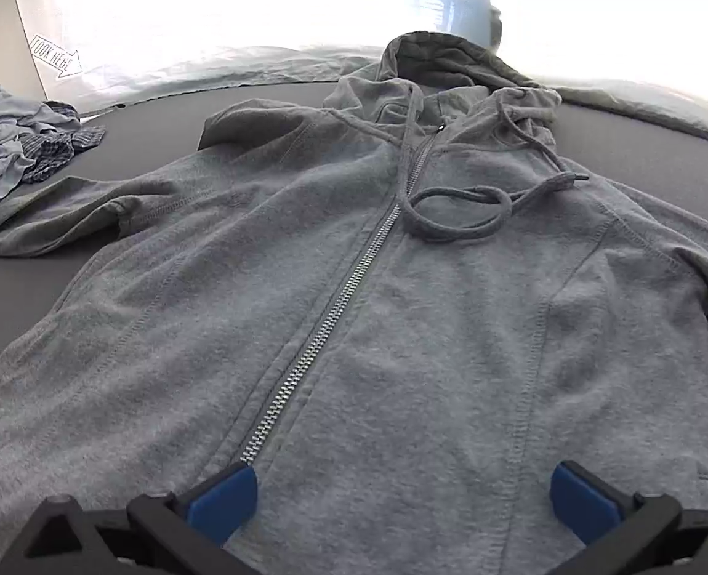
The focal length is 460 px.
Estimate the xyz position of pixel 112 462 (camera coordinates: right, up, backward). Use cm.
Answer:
(-10.1, -6.6, -16.0)

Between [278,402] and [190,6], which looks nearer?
[278,402]

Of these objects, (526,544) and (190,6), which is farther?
(190,6)

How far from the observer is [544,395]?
16.6cm

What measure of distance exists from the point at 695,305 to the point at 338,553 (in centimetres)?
19.9

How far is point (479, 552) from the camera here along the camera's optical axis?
123mm

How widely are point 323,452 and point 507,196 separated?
17.9 centimetres

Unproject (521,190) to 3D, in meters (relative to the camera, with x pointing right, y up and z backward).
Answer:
(0.104, 0.064, -0.275)

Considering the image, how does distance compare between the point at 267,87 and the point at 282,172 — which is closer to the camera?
the point at 282,172

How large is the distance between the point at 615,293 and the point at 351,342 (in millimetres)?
131

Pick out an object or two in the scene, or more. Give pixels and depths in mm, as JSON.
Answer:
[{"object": "grey zip-up hoodie", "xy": [398, 321], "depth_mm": 210}, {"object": "white printed sheet", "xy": [644, 8], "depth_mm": 379}]

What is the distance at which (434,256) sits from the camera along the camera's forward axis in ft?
0.808

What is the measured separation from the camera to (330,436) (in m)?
0.165

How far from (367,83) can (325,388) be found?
1.101ft

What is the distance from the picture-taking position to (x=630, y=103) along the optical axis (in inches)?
17.85

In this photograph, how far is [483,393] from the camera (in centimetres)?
17.1

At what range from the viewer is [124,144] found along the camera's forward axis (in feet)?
1.759

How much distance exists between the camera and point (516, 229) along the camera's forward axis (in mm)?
252
